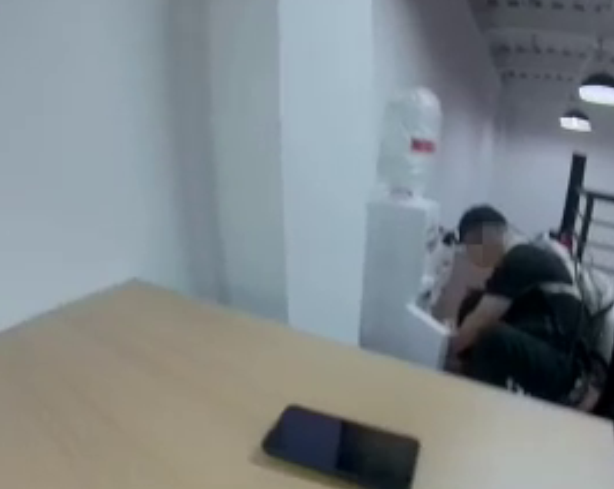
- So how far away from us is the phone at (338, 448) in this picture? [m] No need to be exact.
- 0.30 meters
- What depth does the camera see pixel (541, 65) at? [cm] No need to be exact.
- 489 centimeters
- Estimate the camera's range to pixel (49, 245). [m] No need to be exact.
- 0.65 meters
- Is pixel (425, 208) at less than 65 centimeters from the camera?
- no
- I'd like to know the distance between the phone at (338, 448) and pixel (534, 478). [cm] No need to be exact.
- 21 centimeters
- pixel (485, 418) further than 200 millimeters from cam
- yes
